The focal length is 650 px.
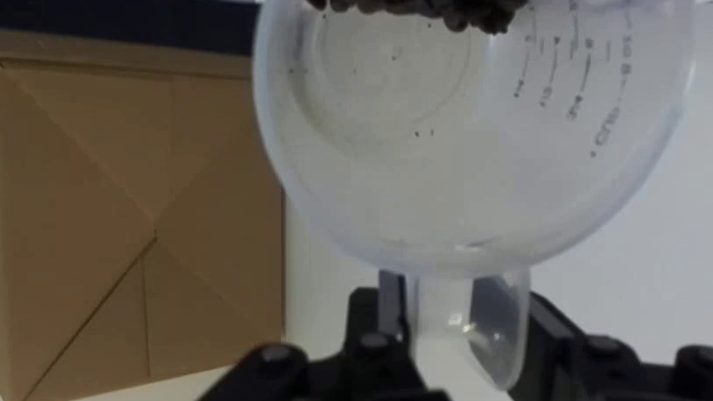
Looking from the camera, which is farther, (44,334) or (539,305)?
(44,334)

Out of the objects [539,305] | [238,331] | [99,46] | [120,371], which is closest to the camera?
[539,305]

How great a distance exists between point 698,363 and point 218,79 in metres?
1.143

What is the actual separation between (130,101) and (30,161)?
191 mm

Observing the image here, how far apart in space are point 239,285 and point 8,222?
45.3cm

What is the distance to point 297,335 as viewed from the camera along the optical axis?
1372mm

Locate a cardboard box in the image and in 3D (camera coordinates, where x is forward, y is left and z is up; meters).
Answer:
(130,228), at (1.134, 0.404, -0.050)

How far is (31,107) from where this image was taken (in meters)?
0.998

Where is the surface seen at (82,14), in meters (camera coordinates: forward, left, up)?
(0.959, 0.408, 0.277)

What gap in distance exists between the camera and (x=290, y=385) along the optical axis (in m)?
0.110

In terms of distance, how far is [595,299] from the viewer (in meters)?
0.802

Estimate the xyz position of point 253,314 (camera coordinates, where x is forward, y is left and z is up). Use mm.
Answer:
(1332, 217, -239)

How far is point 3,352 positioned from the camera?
106.4cm

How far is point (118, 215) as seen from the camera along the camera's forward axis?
1115 millimetres

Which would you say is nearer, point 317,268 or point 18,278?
point 18,278

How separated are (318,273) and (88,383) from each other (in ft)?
1.565

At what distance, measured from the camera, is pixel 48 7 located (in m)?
0.929

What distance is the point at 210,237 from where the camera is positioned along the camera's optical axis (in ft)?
4.065
